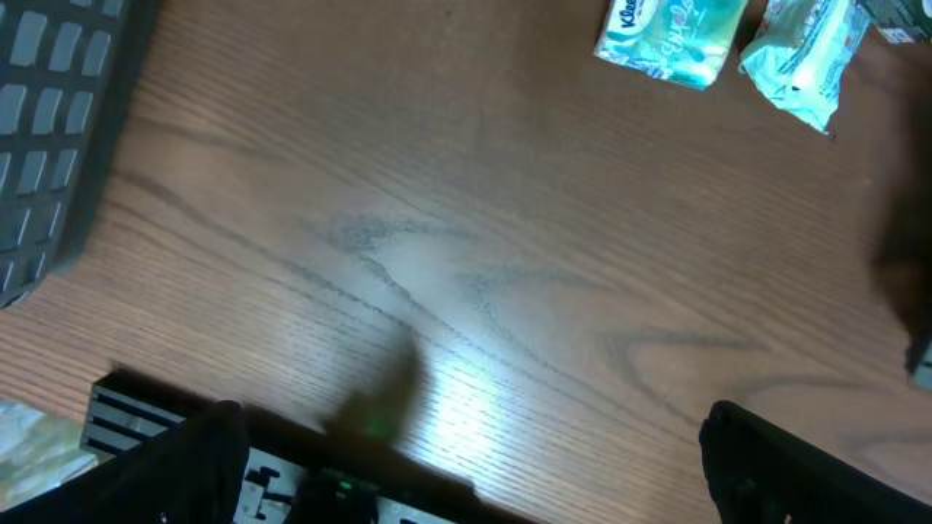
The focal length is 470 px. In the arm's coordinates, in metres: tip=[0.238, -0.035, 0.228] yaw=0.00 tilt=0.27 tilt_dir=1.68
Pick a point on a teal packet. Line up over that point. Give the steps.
Teal packet: at (667, 37)
Where the gripper would land: (477, 245)
Gap right in the image: about 0.109 m
Gap up in the image: about 0.128 m
Image right, in the arm's axes = (cos(yaw), sin(yaw)) = (cos(0.00), sin(0.00)) = (1.000, 0.000)
Image up, in the arm's axes = (-sin(yaw), cos(yaw)) = (0.000, 1.000)
Move = gap right * image right + gap up * image up = 0.109 * (1.000, 0.000) + 0.128 * (0.000, 1.000) = (0.109, 0.128) m
Goal = tip + move = (0.238, -0.035) + (0.109, 0.128) = (0.347, 0.093) m
Distance to move = sqrt(0.109^2 + 0.128^2) = 0.168 m
Lined up before moving (within 0.02 m)? 0.168 >= 0.02, so no
